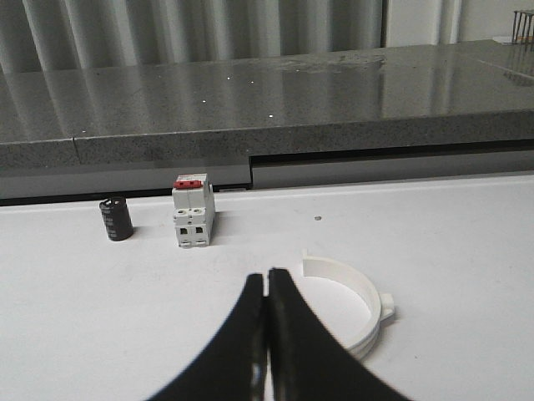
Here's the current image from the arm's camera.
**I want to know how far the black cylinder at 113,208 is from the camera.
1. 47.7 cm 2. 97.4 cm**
1

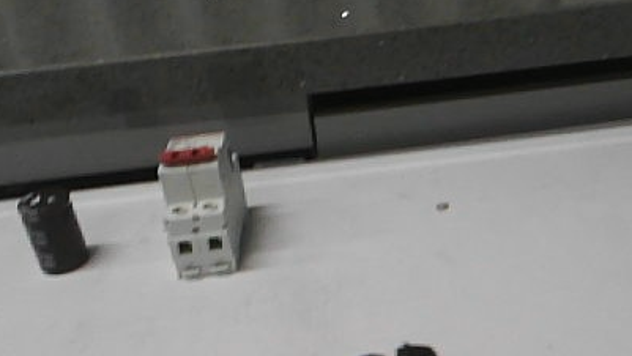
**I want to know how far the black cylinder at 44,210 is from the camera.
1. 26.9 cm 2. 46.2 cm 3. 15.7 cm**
2

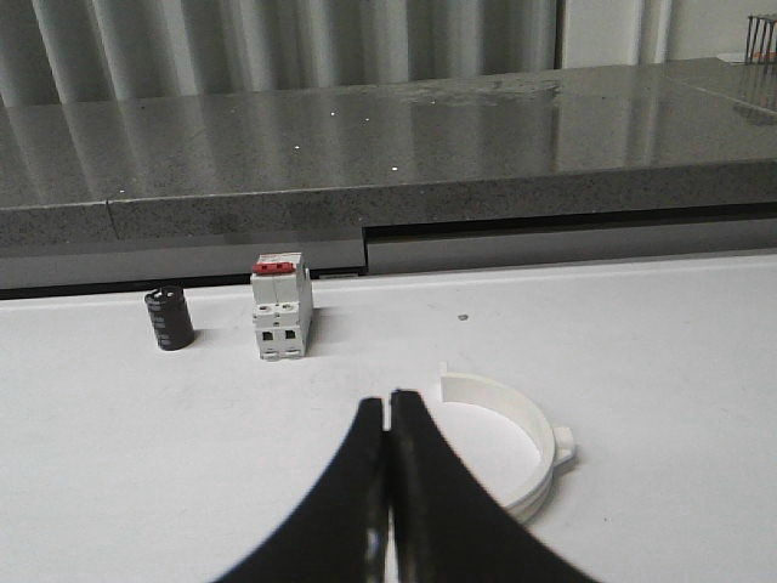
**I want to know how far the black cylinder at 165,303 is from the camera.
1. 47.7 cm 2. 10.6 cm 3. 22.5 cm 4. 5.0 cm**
1

